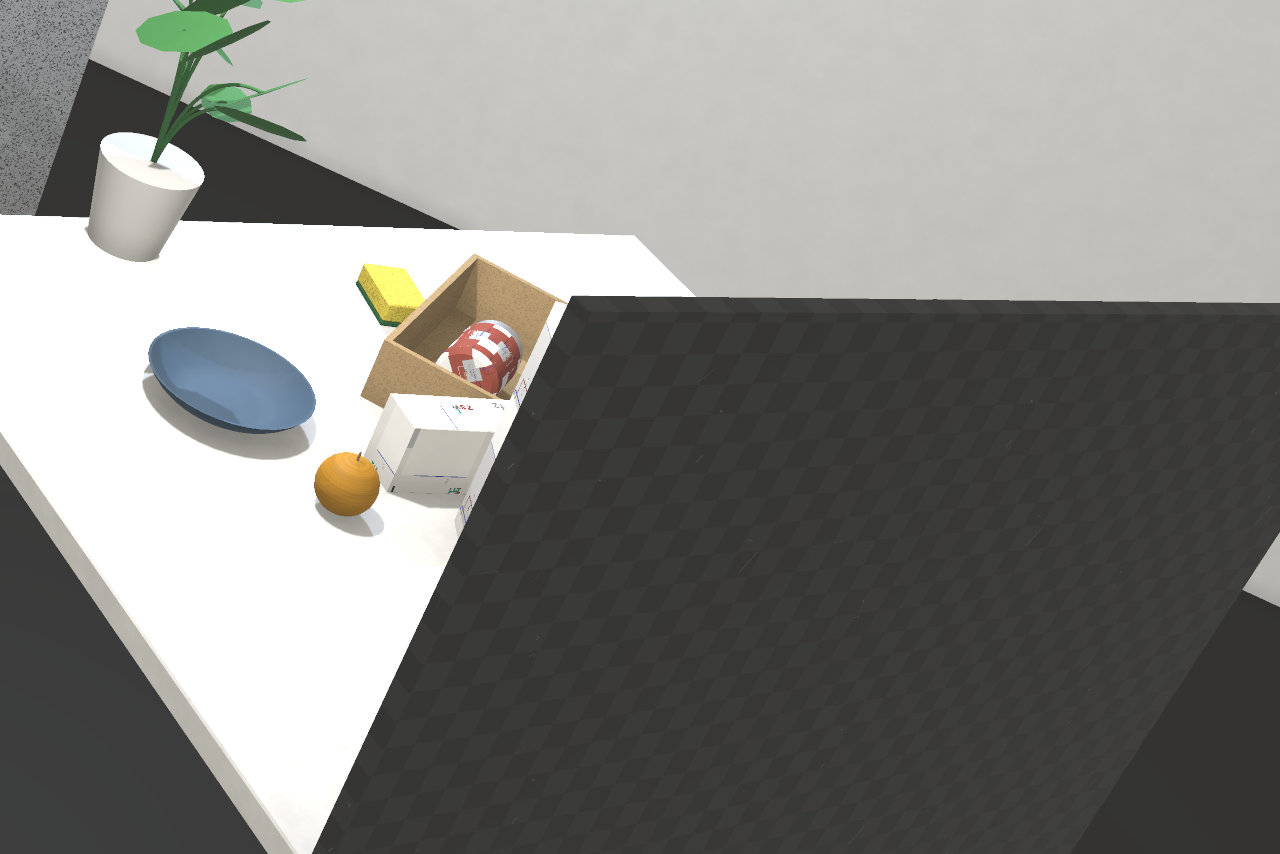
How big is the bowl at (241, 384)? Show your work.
Physical size ≈ 17.9 cm
Edges: (148, 354), (314, 409)
Apparent size = √((314 − 148)² + (409 − 354)²) = 175 px
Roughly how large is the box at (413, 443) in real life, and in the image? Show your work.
Physical size ≈ 12.0 cm
Edges: (370, 441), (486, 448)
Apparent size = √((486 − 370)² + (448 − 441)²) = 116 px
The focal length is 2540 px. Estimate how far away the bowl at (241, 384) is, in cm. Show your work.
Depth = focal length × physical size / apparent size = 2540 × 17.9 / 175 = 259.8 cm
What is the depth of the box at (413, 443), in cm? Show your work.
Depth = focal length × physical size / apparent size = 2540 × 12.0 / 116 = 262.8 cm
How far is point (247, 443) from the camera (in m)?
2.584
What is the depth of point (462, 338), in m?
2.817
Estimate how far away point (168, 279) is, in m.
2.797
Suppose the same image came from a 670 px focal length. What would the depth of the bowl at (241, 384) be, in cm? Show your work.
Depth = focal length × physical size / apparent size = 670 × 17.9 / 175 = 68.5 cm
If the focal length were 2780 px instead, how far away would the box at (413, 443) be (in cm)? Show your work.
Depth = focal length × physical size / apparent size = 2780 × 12.0 / 116 = 287.6 cm
